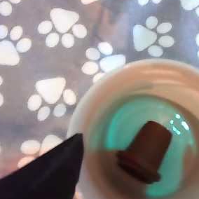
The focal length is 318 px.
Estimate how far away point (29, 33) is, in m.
0.234
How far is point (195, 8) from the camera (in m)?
0.241
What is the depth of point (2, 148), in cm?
21.3
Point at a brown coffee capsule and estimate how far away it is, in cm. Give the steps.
Pixel: (144, 151)
Edge pixels: (130, 174), (170, 133)
Span in pixels = sqrt((170 - 130)**2 + (174 - 133)**2) = 57 px
True span ~ 3.6 cm
Distance = focal length * true span / span in pixels = 318 * 3.6 / 57 = 20.1 cm
